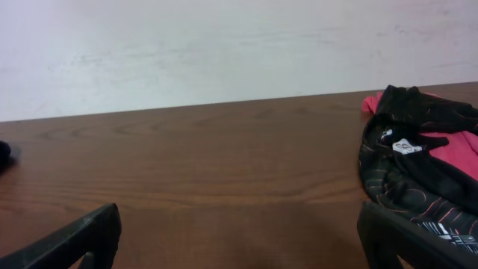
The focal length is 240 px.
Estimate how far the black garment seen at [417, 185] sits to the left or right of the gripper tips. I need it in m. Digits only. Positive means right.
0.211
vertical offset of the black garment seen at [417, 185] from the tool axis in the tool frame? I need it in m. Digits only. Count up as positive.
-0.102
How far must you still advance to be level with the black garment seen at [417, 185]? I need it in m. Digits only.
0.161
